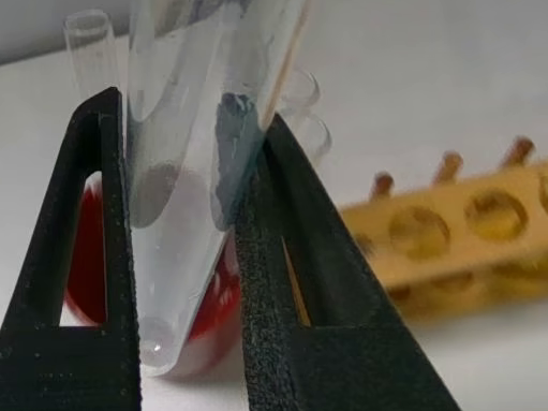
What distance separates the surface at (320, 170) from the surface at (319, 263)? roughly 30.4 centimetres
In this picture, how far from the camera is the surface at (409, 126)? roughly 41.2 centimetres
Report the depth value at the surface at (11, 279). roughly 37.3 centimetres
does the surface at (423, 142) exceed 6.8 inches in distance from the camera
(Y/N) Y
